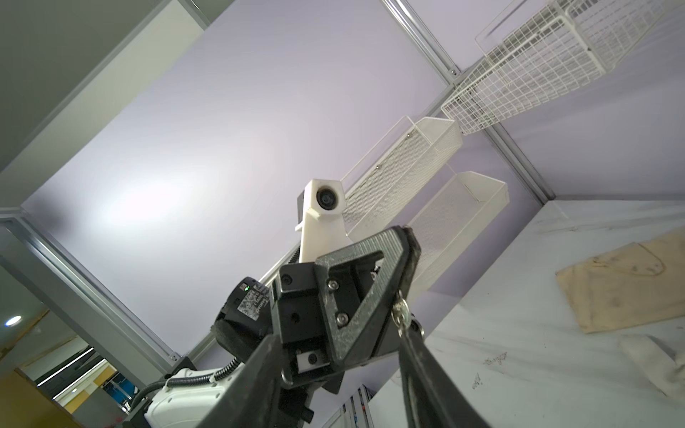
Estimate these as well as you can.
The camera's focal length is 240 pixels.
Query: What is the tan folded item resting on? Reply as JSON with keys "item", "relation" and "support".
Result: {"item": "tan folded item", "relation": "on", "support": "white marbled tabletop"}
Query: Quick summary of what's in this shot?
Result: A tilted view of a workstation with a black robot gripper and a small camera in front of pale wall panels holding white bins and a wire basket, beside a white marbled table with a tan folded item on it.
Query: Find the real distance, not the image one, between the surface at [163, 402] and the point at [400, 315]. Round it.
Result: 37 cm
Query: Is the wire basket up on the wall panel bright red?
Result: No, the wire basket is white.
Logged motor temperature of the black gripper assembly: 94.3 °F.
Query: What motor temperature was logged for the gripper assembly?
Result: The logged motor temperature is 94.3 °F.
